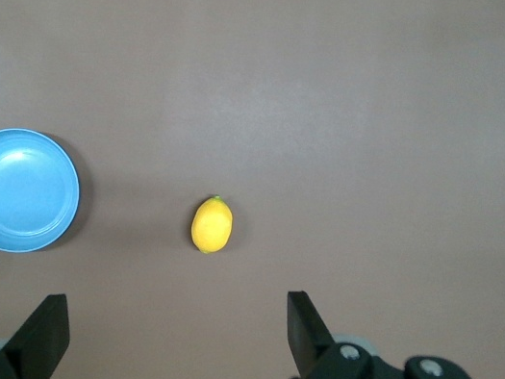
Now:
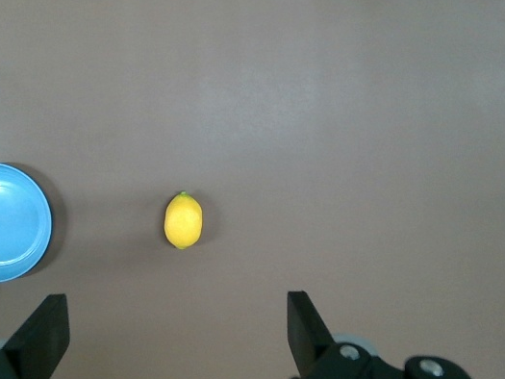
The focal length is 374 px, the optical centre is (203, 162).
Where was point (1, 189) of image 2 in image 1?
[32, 159]
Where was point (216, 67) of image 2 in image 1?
[273, 77]
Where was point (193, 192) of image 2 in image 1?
[226, 198]
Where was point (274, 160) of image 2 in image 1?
[312, 180]
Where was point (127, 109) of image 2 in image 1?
[175, 102]
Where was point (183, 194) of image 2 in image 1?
[217, 199]
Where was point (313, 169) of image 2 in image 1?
[348, 197]
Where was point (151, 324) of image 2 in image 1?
[157, 322]
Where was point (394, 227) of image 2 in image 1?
[418, 270]
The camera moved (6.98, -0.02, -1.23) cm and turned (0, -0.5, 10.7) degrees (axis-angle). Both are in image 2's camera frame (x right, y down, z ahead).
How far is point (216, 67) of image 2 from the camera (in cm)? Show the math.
Match in image 1: (273, 77)
Lens distortion: small
Without the rotation = (273, 77) rotated by (0, 0.5, -10.7) degrees = (259, 65)
Shift in x = 259 - 216 = 43 px
Pixels from centre = 259 - 203 = 56 px
Depth = (focal length * move right - pixels from centre * move ahead) / shift = (374 * 6.98 - 56 * (-1.23)) / 43 = (2610.52 - (-68.88)) / 43 = 2679.4 / 43 = 62.3 cm
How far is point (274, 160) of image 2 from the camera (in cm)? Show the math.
Match in image 1: (312, 180)
Lens distortion: small
Without the rotation = (312, 180) rotated by (0, 0.5, -10.7) degrees = (317, 159)
Shift in x = 317 - 274 = 43 px
Pixels from centre = 317 - 203 = 114 px
Depth = (focal length * move right - pixels from centre * move ahead) / shift = (374 * 6.98 - 114 * (-1.23)) / 43 = (2610.52 - (-140.22)) / 43 = 2750.74 / 43 = 64.0 cm
